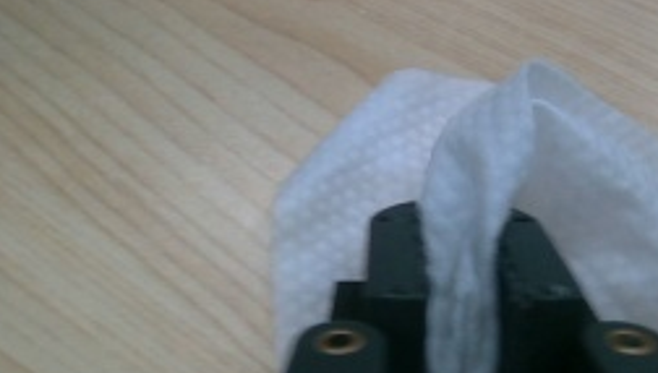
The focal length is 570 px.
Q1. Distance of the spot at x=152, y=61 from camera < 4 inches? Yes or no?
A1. No.

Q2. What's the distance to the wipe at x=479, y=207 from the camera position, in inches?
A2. 3.7 inches.

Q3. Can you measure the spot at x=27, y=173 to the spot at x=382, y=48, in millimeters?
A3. 90 millimeters.

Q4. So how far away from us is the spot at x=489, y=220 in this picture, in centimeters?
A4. 9.0 centimeters.

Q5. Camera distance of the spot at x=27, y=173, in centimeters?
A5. 14.0 centimeters.

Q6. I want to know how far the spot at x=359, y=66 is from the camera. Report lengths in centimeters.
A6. 14.7 centimeters.

